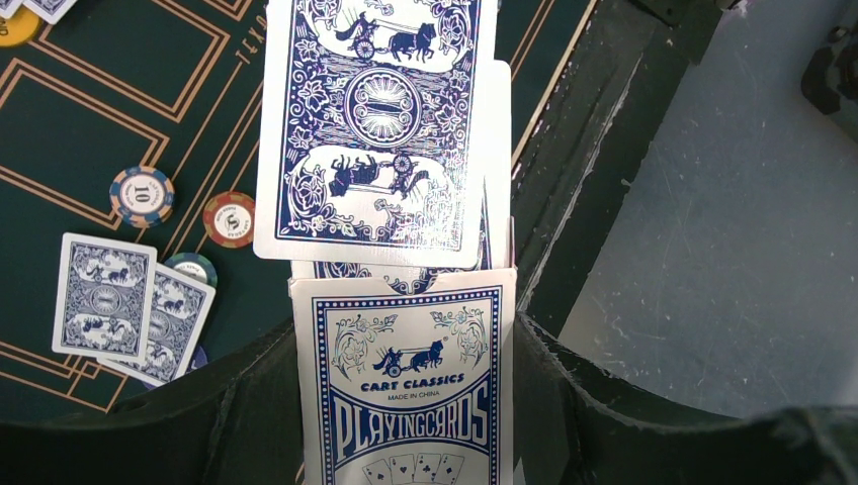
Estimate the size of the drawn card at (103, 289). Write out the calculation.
Real size ≈ 8.6 cm
Edges: (96, 356), (110, 240)
Size in the image = √((110 - 96)² + (356 - 240)²) = 117 px
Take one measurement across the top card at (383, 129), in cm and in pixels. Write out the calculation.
Real size ≈ 5.5 cm
Edges: (262, 122), (470, 135)
Size in the image = √((470 - 262)² + (135 - 122)²) = 208 px
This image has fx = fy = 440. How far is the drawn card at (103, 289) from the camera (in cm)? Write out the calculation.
Distance = focal length × real size / size in the image = 440 × 8.6 / 117 = 32.3 cm
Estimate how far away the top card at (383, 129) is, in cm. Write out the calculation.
Distance = focal length × real size / size in the image = 440 × 5.5 / 208 = 11.6 cm
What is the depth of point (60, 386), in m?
0.310
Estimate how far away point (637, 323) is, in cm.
42.4
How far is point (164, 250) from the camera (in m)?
0.324
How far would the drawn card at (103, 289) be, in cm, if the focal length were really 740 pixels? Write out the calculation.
Distance = focal length × real size / size in the image = 740 × 8.6 / 117 = 54.4 cm
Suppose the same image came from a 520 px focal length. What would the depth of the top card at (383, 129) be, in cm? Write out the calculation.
Distance = focal length × real size / size in the image = 520 × 5.5 / 208 = 13.8 cm
